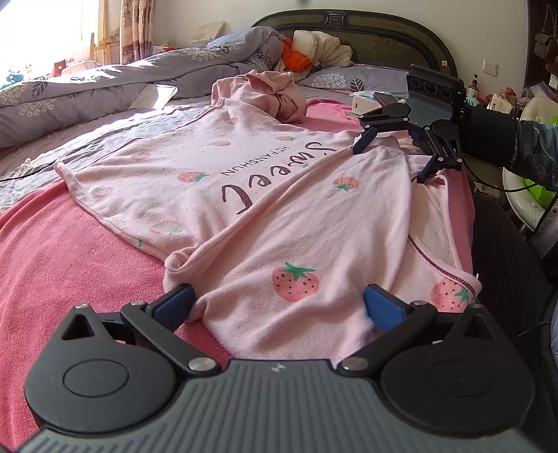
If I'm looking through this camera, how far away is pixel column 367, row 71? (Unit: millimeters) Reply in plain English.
Looking through the camera, pixel column 367, row 71 is about 1112 mm away.
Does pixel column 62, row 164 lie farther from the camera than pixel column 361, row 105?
No.
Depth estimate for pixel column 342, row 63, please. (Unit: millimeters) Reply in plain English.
The estimated depth of pixel column 342, row 63 from the camera is 1226 mm.
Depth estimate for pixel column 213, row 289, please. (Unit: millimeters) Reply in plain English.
The distance from the camera to pixel column 213, row 289 is 144 mm.
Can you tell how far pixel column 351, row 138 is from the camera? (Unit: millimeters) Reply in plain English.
The z-distance from the camera to pixel column 351, row 138 is 407 mm.
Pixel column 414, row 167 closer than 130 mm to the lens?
No.
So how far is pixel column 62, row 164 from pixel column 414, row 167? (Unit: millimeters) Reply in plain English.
In the real scene, pixel column 62, row 164 and pixel column 414, row 167 are separated by 486 mm, point to point.
